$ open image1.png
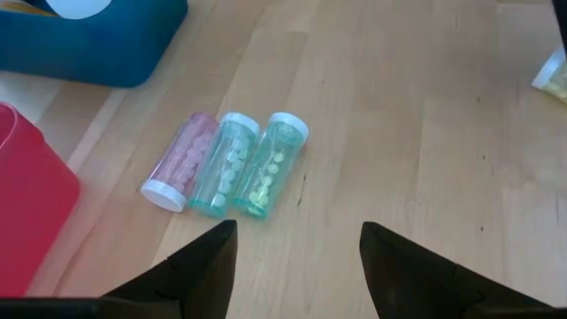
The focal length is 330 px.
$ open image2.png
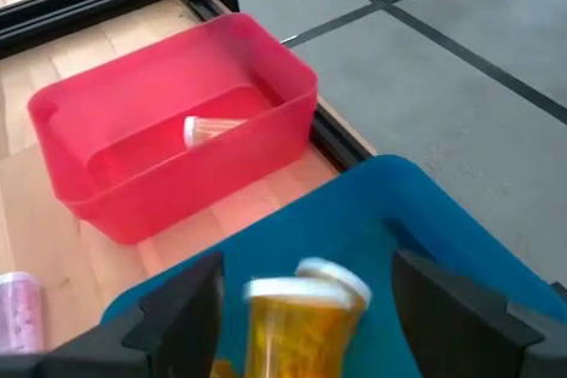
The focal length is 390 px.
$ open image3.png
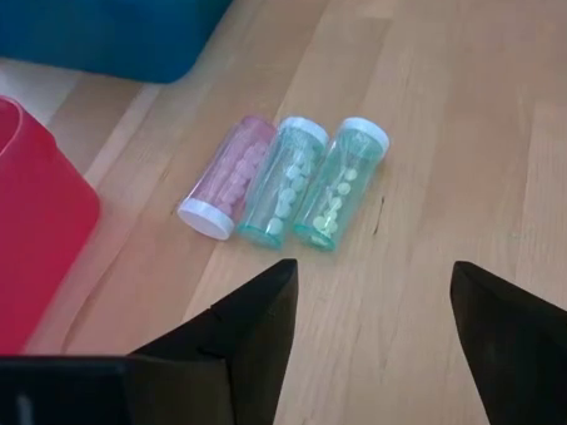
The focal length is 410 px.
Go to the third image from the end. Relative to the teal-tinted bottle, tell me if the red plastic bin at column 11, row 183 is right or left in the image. Left.
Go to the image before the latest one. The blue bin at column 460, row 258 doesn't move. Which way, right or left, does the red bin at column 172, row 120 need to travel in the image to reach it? Right.
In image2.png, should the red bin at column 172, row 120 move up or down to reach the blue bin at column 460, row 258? Down.
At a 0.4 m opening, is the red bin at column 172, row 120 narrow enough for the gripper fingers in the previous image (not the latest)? Yes.
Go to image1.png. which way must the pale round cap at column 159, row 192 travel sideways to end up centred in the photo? Right.
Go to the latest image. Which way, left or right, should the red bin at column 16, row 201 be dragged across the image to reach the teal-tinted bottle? Right.
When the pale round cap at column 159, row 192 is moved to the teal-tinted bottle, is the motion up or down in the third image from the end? Up.
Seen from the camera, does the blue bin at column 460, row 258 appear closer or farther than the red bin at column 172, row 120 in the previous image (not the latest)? Closer.
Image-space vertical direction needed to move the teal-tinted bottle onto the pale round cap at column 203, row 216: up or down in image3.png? Down.
